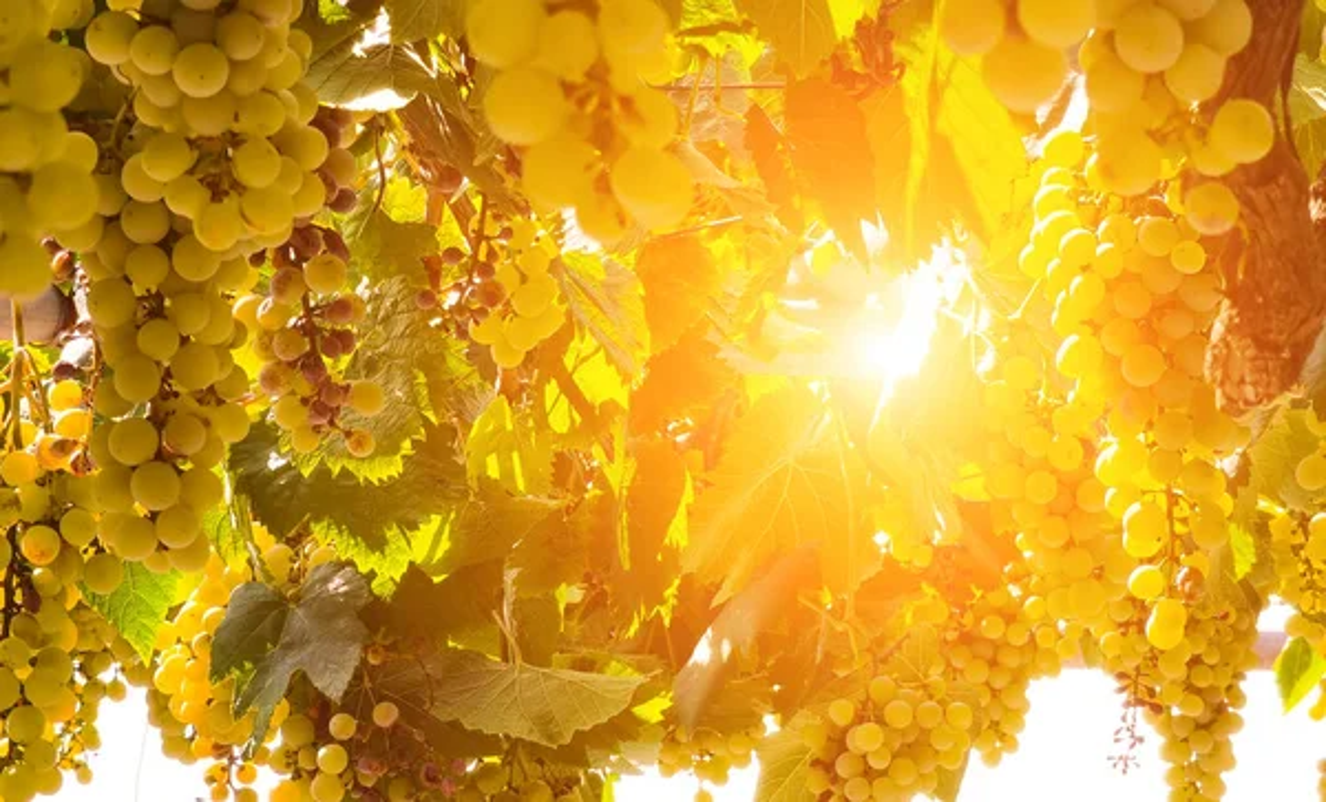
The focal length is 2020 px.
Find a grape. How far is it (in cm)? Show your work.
Pixel: (1024, 74)
Endpoints: (982, 65), (1064, 78)
Size in the image = sqrt((1064 - 982)^2 + (78 - 65)^2) = 83 px
Physical size ≈ 1.9 cm
Depth = focal length * physical size / size in the image = 2020 * 1.9 / 83 = 46.2 cm
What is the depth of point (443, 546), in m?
0.992
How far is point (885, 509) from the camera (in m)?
0.962
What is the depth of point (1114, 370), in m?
0.643
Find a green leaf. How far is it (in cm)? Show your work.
Pixel: (522, 697)
Endpoints: (432, 688), (628, 705)
Size in the image = sqrt((628 - 432)^2 + (705 - 688)^2) = 197 px
Physical size ≈ 9.4 cm
Depth = focal length * physical size / size in the image = 2020 * 9.4 / 197 = 96.4 cm
